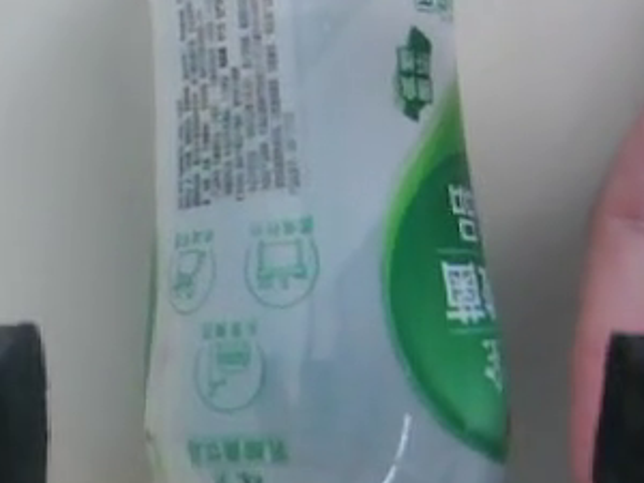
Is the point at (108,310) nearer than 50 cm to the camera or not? yes
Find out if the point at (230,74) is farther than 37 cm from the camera no
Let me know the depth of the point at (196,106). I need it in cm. Maybe 17.6 cm.
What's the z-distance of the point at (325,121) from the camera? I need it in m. Somewhere near 0.169 m.
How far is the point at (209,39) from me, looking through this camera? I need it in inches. Close to 6.9 in.
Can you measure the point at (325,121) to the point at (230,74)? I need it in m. About 0.018 m apart.
